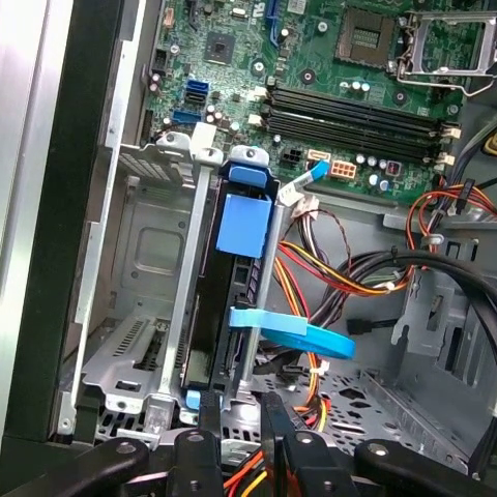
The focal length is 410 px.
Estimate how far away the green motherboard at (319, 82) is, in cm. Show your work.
True size ≈ 24.6 cm
Edge pixels: (154, 56), (461, 105)
Size in the image = √((461 - 154)² + (105 - 56)²) = 311 px
Depth = focal length × true size / size in the image = 410 × 24.6 / 311 = 32.4 cm
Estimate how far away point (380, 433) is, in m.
0.24
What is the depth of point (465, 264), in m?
0.26
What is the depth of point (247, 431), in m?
0.21
